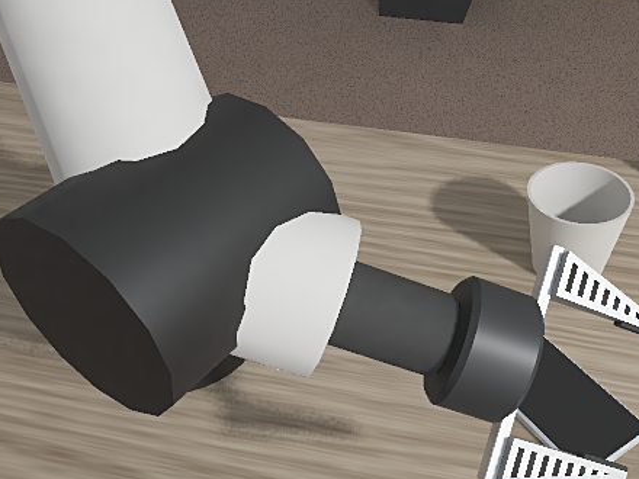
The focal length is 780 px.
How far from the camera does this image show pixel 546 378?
581 mm

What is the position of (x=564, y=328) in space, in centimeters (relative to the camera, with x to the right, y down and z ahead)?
(20.4, 7.5, 62.9)

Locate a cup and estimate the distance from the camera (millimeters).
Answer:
(578,203), 683 millimeters

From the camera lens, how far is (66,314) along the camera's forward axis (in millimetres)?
324

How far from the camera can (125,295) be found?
0.921ft

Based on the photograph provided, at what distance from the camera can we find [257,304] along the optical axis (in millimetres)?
316

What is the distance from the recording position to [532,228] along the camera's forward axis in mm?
652

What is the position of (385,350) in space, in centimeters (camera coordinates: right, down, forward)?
(2.9, 4.9, 34.2)

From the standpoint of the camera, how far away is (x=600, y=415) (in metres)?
0.550

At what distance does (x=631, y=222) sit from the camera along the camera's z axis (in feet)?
2.379

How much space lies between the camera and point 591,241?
0.615 metres
